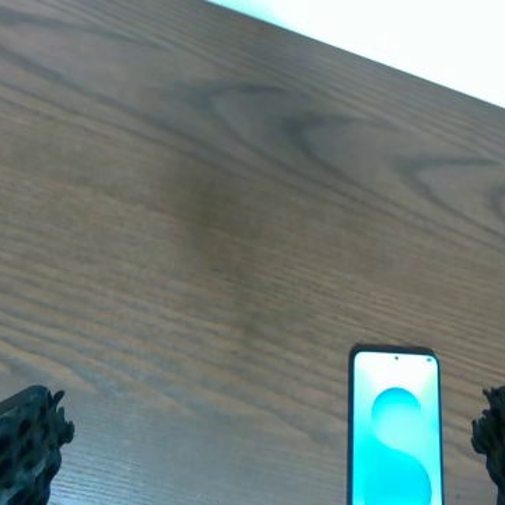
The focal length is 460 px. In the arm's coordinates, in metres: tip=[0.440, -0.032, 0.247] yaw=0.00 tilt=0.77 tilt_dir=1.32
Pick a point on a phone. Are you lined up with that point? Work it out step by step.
Phone: pixel (396, 472)
Spot straight below the gripper: (183, 392)
Gap right in the image: about 0.162 m
Gap up in the image: about -0.058 m
Image right, in the arm's axes = (cos(yaw), sin(yaw)) = (cos(0.00), sin(0.00)) = (1.000, 0.000)
Image up, in the arm's axes = (-sin(yaw), cos(yaw)) = (0.000, 1.000)
Move = gap right * image right + gap up * image up = 0.162 * (1.000, 0.000) + (-0.058) * (0.000, 1.000) = (0.162, -0.058) m
Target = tip + move = (0.440, -0.032) + (0.162, -0.058) = (0.602, -0.090) m
Distance to move = sqrt(0.162^2 + (-0.058)^2) = 0.172 m
Lined up (within 0.02 m)? 0.172 >= 0.02, so no
